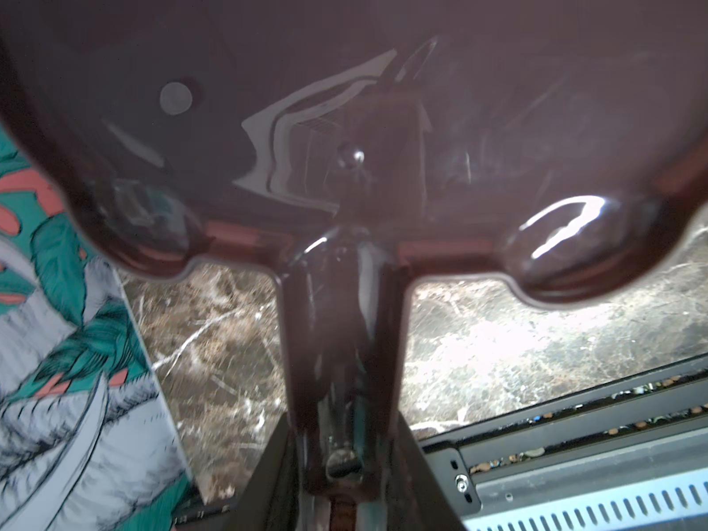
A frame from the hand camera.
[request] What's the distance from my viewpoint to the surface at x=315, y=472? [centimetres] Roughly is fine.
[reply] 7 cm
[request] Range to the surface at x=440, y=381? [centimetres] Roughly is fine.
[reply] 34 cm
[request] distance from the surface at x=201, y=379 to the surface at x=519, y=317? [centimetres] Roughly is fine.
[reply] 40 cm
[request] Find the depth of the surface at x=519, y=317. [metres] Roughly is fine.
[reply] 0.32 m
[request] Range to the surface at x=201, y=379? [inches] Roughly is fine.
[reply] 16 in
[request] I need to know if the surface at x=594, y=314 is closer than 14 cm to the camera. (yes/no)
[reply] No
